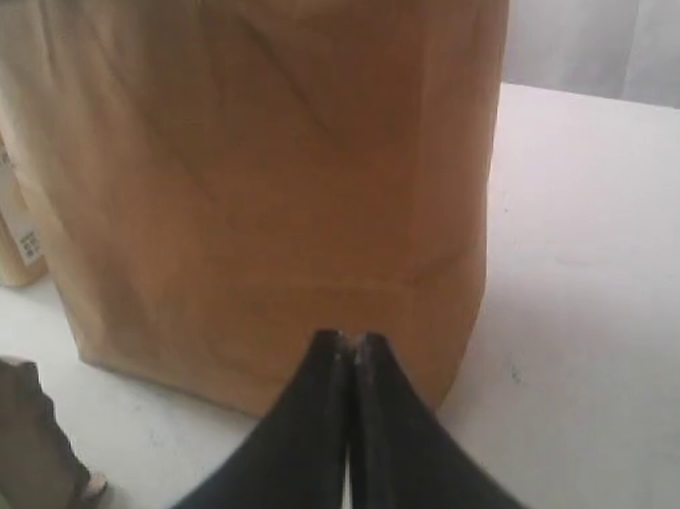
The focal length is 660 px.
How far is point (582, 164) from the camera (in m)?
0.560
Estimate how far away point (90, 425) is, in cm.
37.7
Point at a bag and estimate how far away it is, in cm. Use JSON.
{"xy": [248, 169], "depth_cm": 23.7}
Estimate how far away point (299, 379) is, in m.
0.095
